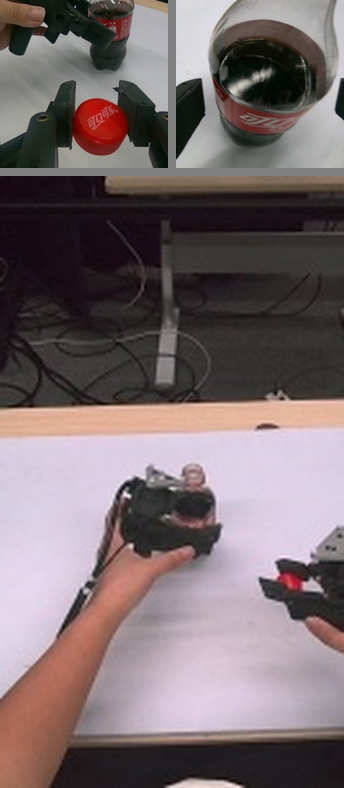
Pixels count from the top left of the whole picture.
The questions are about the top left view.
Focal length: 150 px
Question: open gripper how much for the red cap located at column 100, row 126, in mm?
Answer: 28 mm

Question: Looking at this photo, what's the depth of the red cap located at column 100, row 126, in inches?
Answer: 3.1 in

